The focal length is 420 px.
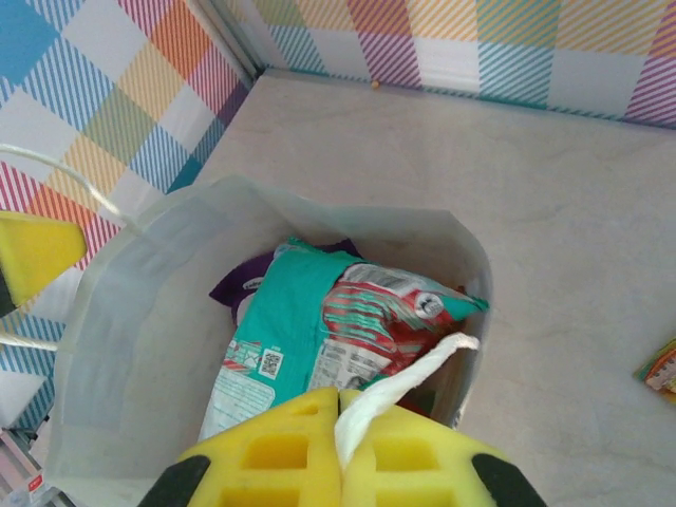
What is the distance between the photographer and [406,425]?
0.238ft

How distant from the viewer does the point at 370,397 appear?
0.08m

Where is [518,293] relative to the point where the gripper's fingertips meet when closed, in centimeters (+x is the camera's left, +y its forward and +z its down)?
(-19.9, 35.5, 0.6)

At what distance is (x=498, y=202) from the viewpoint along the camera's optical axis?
19.55 inches

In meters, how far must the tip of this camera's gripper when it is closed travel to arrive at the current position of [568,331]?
0.40

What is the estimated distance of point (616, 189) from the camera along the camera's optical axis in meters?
0.45

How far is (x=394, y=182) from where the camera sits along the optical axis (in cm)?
55.9

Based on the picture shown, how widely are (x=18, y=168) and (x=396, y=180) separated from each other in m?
0.49

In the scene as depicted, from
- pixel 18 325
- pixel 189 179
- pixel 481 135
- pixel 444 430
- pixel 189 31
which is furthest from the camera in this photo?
pixel 189 179

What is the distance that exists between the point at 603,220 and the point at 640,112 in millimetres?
145

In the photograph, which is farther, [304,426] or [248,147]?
[248,147]

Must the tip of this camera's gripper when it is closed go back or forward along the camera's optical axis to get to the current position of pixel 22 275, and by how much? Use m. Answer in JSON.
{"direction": "forward", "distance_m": 0.066}

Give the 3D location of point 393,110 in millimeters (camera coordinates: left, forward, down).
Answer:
(-89, 608, -212)

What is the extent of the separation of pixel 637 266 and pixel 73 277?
749mm

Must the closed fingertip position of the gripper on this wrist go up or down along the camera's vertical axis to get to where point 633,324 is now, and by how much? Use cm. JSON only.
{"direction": "down", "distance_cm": 3.3}

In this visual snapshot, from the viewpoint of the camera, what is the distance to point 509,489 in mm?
55

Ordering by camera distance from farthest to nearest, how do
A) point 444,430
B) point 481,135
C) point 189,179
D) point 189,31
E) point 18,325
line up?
point 189,179 → point 189,31 → point 18,325 → point 481,135 → point 444,430

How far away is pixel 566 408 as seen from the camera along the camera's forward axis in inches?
15.45

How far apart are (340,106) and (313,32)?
0.12 m

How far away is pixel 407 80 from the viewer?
0.62 m

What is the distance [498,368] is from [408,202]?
22.9 centimetres

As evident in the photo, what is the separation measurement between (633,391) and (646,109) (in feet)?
1.03

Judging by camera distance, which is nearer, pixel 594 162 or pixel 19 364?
pixel 594 162

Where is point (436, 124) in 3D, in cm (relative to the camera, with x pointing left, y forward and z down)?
(-14.3, 57.2, -18.1)

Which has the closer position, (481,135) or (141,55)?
(481,135)

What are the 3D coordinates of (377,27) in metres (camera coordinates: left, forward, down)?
(-0.061, 0.561, -0.309)

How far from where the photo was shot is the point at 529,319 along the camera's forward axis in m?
0.43
